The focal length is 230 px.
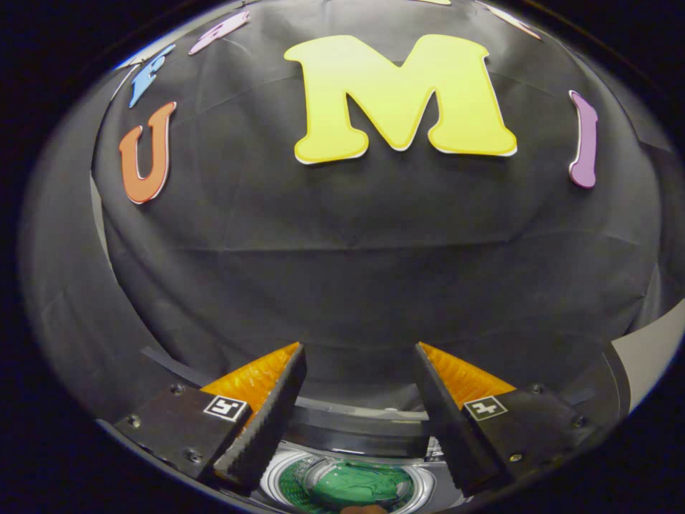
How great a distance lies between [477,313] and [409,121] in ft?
1.326

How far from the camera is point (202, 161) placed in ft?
1.125

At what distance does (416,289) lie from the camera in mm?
386

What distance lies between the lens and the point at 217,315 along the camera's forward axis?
527 mm

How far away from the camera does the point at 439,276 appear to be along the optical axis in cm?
36.9

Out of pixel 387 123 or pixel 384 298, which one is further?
pixel 384 298

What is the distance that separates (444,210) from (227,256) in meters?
0.416

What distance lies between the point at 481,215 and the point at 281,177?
0.324 meters

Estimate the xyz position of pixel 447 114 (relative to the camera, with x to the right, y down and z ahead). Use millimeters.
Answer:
(140, -231, 234)

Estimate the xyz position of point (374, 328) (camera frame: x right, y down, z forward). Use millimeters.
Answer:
(63, 162, 433)

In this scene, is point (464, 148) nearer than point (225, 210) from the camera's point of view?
Yes

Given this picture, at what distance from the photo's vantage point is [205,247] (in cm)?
43.5

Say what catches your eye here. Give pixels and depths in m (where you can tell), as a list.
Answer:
- washing machine (423, 491)
- raised dark lid (355, 435)
- black cloth wall (362, 271): 0.389 m

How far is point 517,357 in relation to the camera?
363 millimetres

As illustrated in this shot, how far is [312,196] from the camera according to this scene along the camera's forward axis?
1.126 ft

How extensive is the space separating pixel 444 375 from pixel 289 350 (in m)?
0.101

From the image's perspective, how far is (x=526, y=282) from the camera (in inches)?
13.43

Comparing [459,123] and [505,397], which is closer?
[505,397]
